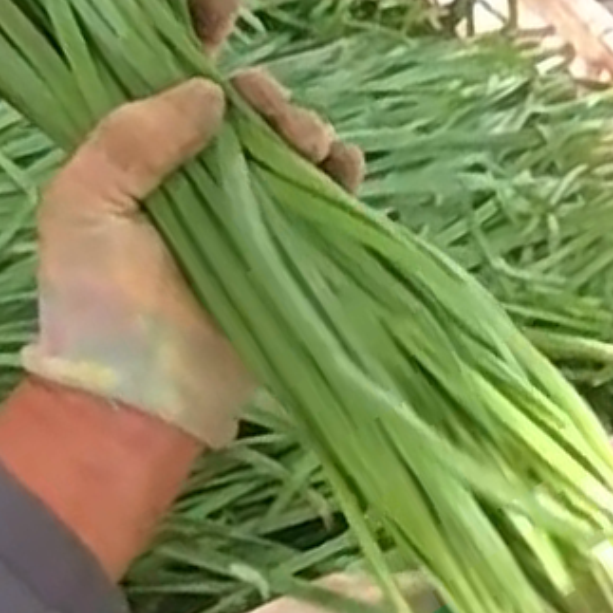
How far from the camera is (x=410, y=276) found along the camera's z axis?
42.1cm

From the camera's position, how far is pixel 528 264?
797mm

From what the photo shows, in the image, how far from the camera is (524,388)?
421 mm

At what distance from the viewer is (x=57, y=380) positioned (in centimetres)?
43.2

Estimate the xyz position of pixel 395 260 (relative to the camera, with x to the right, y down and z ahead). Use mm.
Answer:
(28, -15, 421)

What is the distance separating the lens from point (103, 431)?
43.5 centimetres

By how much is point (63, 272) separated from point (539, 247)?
1.442 ft

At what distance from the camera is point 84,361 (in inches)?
16.88

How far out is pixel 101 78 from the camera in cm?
44.3

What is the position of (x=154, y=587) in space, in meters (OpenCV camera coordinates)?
(-0.077, 0.142, 0.677)

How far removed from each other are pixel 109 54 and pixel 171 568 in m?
0.32

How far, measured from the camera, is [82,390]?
43.1 centimetres

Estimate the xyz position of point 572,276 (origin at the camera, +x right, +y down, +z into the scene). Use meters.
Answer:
(0.160, -0.018, 0.792)

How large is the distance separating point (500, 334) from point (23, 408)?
0.517 feet

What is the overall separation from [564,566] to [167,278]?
0.528ft

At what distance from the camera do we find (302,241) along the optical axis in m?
0.42
